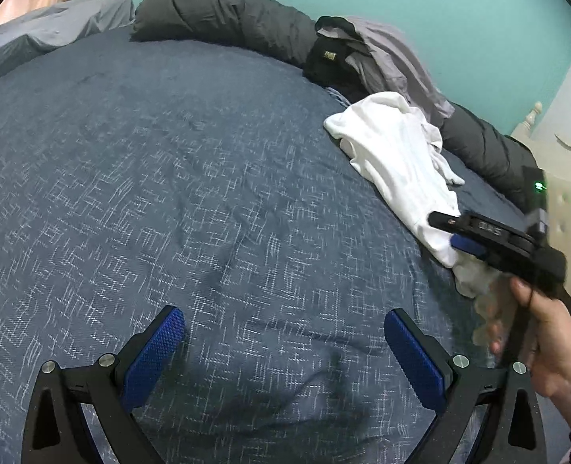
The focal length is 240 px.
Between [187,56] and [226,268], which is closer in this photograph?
[226,268]

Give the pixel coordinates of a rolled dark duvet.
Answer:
(223, 16)

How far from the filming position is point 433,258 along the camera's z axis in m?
0.273

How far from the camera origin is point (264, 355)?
146 mm

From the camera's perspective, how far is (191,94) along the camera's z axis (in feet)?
1.024

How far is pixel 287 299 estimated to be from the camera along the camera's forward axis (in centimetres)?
17.5

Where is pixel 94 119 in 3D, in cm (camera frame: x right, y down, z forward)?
(-23.0, -13.7, 20.5)

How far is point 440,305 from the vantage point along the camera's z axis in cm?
22.9

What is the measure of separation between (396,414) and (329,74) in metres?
0.697

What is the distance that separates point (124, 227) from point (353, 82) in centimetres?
65.2

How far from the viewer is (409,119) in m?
0.399

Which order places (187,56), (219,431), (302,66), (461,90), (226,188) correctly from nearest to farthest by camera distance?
1. (219,431)
2. (226,188)
3. (187,56)
4. (302,66)
5. (461,90)

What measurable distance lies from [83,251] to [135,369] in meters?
0.116

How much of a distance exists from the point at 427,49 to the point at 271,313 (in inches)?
48.41

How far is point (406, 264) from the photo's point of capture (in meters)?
0.246

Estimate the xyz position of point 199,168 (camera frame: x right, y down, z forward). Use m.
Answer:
(-0.082, -0.060, 0.217)

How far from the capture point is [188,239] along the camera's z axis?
0.557 ft
